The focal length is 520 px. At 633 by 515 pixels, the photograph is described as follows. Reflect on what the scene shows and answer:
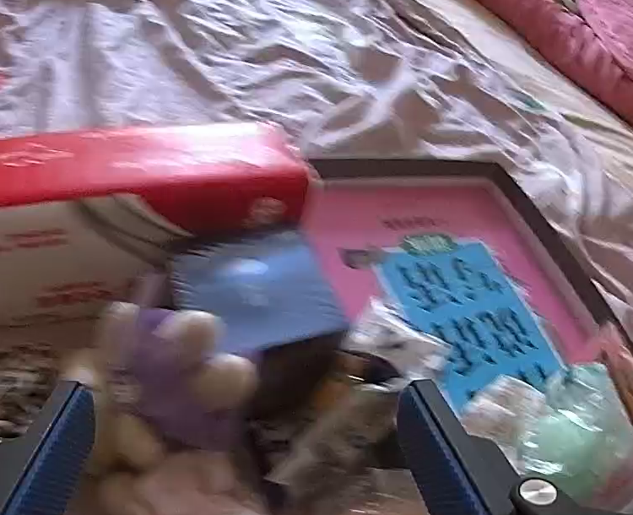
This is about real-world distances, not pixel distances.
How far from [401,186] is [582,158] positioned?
300 millimetres

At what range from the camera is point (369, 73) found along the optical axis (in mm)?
559

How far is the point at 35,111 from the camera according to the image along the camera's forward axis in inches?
14.54

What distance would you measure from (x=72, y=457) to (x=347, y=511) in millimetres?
148

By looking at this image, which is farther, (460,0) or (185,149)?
(460,0)

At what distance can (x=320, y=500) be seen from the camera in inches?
8.91

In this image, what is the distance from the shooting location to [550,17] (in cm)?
86.6

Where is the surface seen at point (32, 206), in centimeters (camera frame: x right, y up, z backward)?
(-12.7, 2.3, -20.7)

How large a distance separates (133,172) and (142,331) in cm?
8.7

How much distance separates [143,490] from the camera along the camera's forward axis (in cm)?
18.8

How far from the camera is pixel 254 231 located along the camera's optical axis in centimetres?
26.7

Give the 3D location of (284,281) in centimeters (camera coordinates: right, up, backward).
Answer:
(-1.5, -1.2, -24.7)

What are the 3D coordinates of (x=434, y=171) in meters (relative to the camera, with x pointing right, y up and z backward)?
(0.099, 0.071, -0.423)

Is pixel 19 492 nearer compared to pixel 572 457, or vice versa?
pixel 19 492

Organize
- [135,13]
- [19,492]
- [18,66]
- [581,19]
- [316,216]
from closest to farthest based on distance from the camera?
1. [19,492]
2. [316,216]
3. [18,66]
4. [135,13]
5. [581,19]

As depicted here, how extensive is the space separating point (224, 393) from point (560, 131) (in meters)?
0.56

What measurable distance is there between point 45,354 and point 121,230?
0.227 ft

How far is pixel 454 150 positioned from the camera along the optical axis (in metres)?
0.50

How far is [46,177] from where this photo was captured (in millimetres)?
221

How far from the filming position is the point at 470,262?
15.16 inches

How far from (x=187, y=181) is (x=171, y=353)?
3.63 inches

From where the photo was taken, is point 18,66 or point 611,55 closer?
point 18,66

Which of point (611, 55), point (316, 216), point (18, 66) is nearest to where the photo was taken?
point (316, 216)
